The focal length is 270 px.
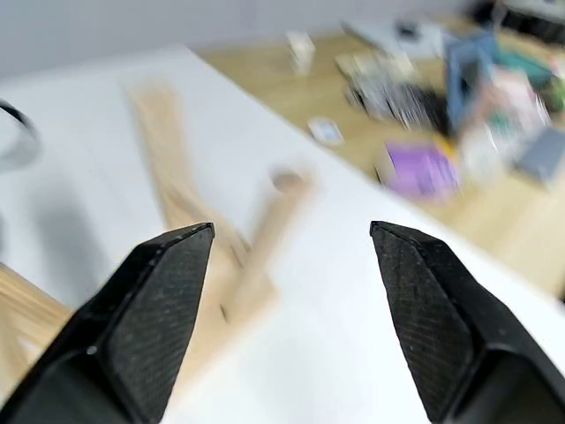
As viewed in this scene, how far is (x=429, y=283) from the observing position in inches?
2.44

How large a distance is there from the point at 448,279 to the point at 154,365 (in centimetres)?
7.0

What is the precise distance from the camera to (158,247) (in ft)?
0.229

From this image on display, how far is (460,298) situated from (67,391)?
77mm

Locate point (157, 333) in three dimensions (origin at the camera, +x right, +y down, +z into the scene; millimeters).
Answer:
(-31, 27, 63)

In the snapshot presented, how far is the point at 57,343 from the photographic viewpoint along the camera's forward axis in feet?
0.167

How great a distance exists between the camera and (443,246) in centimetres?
7.0

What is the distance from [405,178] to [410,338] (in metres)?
0.462

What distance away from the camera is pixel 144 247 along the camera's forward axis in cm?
7.0

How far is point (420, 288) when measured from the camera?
6.5 centimetres

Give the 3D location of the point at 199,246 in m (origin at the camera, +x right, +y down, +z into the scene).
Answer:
(-0.031, 0.009, 0.092)

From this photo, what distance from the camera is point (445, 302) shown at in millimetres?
57

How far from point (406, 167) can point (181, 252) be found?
498mm

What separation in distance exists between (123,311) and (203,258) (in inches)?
1.68

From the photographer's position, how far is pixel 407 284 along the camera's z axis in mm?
72

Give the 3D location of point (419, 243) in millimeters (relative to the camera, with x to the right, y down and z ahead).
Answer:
(35, 6, 71)

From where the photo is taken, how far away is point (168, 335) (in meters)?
0.068
